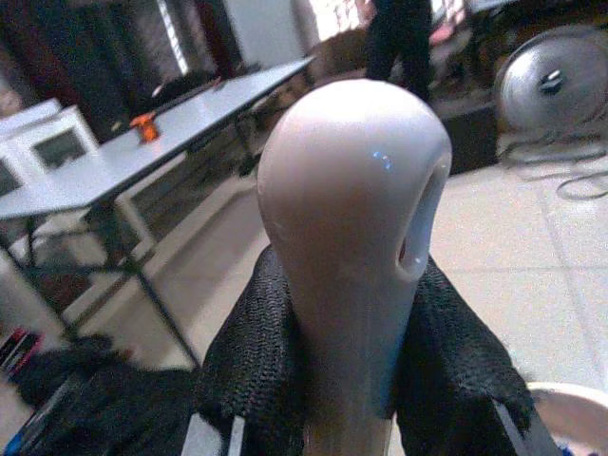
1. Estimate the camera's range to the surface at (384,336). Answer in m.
0.062 m from the camera.
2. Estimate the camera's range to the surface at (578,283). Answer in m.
1.042 m from the camera.
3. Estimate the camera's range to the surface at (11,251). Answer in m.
1.237 m from the camera.
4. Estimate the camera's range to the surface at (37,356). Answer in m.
1.027 m from the camera.
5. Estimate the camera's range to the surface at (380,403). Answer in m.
0.073 m from the camera.
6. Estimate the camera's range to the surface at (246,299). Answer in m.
0.070 m from the camera.
